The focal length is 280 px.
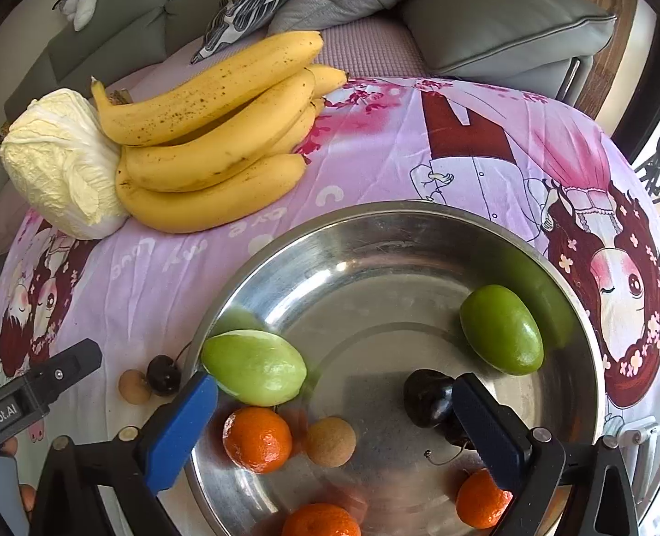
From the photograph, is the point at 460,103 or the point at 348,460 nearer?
the point at 348,460

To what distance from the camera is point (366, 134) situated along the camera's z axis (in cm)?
23.4

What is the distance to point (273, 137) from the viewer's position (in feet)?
0.602

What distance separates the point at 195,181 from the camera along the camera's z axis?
180mm

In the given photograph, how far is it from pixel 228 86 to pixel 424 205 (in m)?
0.150

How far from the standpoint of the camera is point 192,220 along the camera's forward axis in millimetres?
204

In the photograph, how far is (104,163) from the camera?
0.580 ft

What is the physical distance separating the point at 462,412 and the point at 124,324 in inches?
9.62

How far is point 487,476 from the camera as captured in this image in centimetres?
9.6

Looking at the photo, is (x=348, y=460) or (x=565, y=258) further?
(x=565, y=258)

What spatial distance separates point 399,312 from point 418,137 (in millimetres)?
160

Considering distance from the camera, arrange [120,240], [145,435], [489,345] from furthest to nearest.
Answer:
[120,240] > [489,345] > [145,435]

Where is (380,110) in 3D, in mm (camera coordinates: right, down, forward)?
(50, -159, 250)

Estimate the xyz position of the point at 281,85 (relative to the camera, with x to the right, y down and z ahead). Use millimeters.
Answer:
(-36, -135, 175)

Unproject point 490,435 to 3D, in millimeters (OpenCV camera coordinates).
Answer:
(51, 51, 67)

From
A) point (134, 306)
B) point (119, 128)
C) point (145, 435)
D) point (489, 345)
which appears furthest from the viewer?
point (134, 306)

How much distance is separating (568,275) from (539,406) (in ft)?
0.303

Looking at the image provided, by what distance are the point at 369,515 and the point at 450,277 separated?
0.497ft

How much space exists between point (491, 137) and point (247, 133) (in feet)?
0.699

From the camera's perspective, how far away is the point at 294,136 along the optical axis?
0.216m

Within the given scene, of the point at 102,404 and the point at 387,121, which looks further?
the point at 387,121

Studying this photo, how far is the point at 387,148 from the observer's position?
8.74 inches

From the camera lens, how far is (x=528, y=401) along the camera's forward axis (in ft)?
0.408
